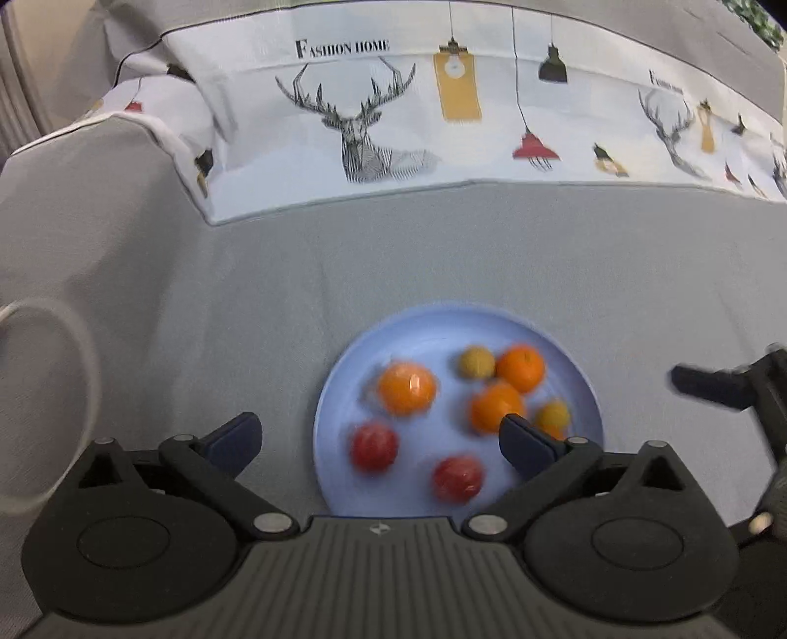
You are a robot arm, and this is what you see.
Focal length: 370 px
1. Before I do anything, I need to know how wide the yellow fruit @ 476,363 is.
27 mm.
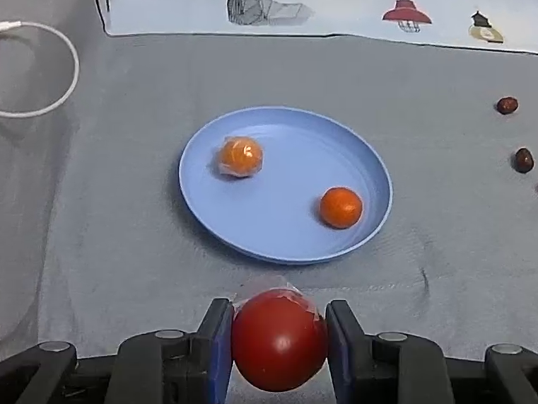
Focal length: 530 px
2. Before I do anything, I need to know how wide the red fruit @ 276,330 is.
24 mm.
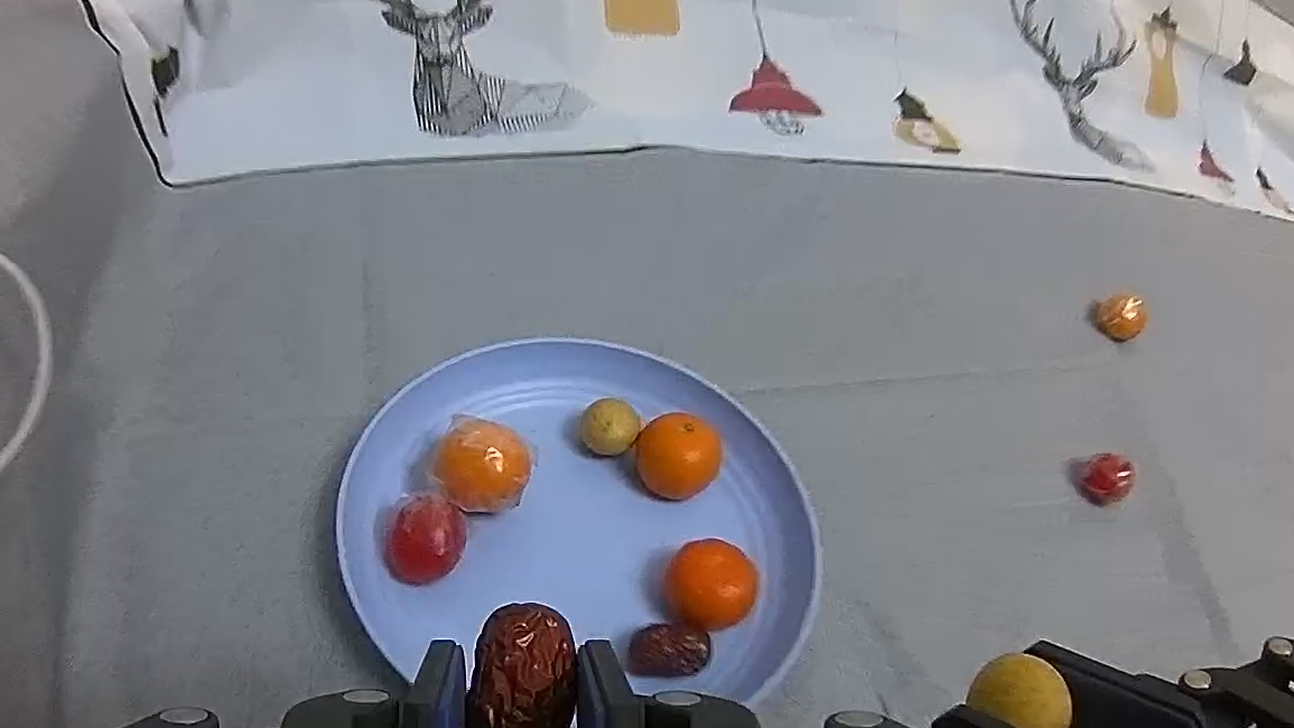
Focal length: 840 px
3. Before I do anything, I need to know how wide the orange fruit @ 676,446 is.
39 mm.
